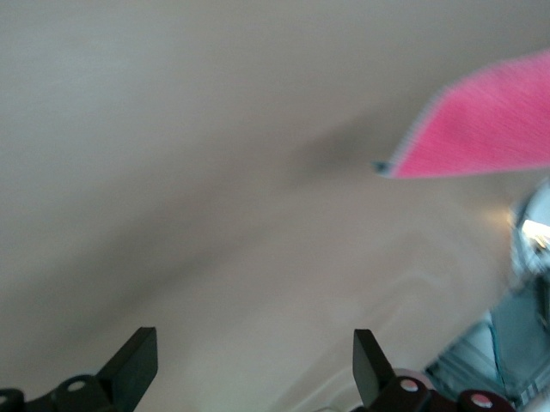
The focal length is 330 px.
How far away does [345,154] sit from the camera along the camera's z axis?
1.910ft

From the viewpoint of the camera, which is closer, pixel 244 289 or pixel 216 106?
pixel 216 106

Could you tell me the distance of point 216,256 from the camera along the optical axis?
0.524 meters

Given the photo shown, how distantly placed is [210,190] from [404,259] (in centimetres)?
45.0

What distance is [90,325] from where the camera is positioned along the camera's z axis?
467 millimetres

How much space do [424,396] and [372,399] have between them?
0.026m

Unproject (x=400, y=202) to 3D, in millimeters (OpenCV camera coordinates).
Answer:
(247, -15, 665)

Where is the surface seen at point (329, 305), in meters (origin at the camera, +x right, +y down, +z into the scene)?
(0.101, 0.188, 0.650)

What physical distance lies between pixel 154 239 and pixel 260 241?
0.549 ft

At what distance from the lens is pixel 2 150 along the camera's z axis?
38.0cm

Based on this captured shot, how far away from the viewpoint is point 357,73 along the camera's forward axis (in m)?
0.554

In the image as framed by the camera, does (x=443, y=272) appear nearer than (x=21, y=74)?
No

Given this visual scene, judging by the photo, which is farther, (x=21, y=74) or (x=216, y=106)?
(x=216, y=106)

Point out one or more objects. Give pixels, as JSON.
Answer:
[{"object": "towel", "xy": [480, 130]}]

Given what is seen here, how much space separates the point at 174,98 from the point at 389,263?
51.8cm

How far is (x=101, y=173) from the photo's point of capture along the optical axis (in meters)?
0.429

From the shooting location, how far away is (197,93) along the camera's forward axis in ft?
1.498

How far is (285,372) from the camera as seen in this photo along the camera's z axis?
642 millimetres
